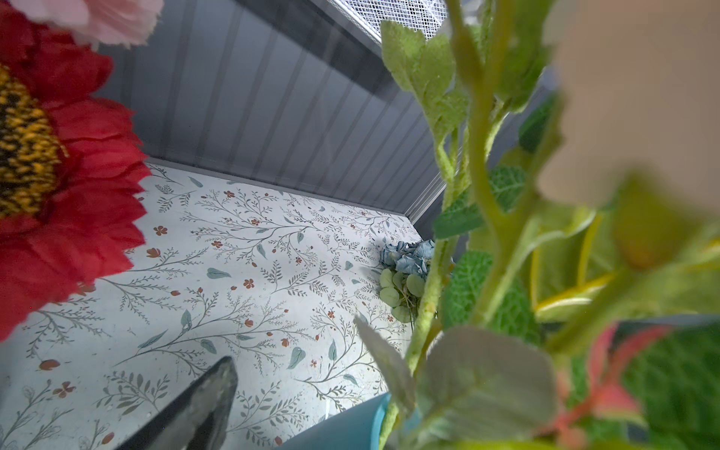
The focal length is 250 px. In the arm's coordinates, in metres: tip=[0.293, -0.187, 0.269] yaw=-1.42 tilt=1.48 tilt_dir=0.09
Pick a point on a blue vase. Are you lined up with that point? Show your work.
Blue vase: at (351, 430)
Spot straight below the gripper: below the picture
Offset right in the picture: about 0.034 m
Offset up in the picture: about 0.008 m
Picture right, in the arm's axes = (cos(yaw), sin(yaw)) = (cos(-1.42), sin(-1.42)) = (0.150, -0.989)
Picture up, in the arm's axes = (-sin(yaw), cos(yaw)) = (0.989, 0.150)
Move = offset right * picture right + offset up * picture up = 0.034 * (0.150, -0.989) + 0.008 * (0.989, 0.150) = (0.013, -0.032) m
New position = tip + move = (0.293, -0.187) + (0.013, -0.032) = (0.306, -0.219) m
Length of the move = sqrt(0.013^2 + (-0.032)^2) = 0.035 m
Lined up (within 0.02 m)? 0.035 >= 0.02, so no
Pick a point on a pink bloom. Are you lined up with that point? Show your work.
Pink bloom: at (101, 21)
Spot straight below the gripper: below the picture
Offset right in the picture: about -0.126 m
Offset up in the picture: about 0.056 m
Picture right, in the arm's axes = (cos(yaw), sin(yaw)) = (cos(-1.42), sin(-1.42)) = (0.150, -0.989)
Picture up, in the arm's axes = (-sin(yaw), cos(yaw)) = (0.989, 0.150)
Move = offset right * picture right + offset up * picture up = -0.126 * (0.150, -0.989) + 0.056 * (0.989, 0.150) = (0.036, 0.133) m
New position = tip + move = (0.293, -0.187) + (0.036, 0.133) = (0.329, -0.054) m
Length of the move = sqrt(0.036^2 + 0.133^2) = 0.138 m
Lined up (within 0.02 m)? 0.138 >= 0.02, so no
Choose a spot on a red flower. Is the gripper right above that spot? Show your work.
Red flower: at (68, 231)
Spot straight below the gripper: below the picture
Offset right in the picture: about -0.104 m
Offset up in the picture: about 0.017 m
Picture right, in the arm's axes = (cos(yaw), sin(yaw)) = (cos(-1.42), sin(-1.42)) = (0.150, -0.989)
Picture up, in the arm's axes = (-sin(yaw), cos(yaw)) = (0.989, 0.150)
Move = offset right * picture right + offset up * picture up = -0.104 * (0.150, -0.989) + 0.017 * (0.989, 0.150) = (0.001, 0.105) m
New position = tip + move = (0.293, -0.187) + (0.001, 0.105) = (0.294, -0.082) m
Length of the move = sqrt(0.001^2 + 0.105^2) = 0.105 m
Lined up (within 0.02 m)? 0.105 >= 0.02, so no
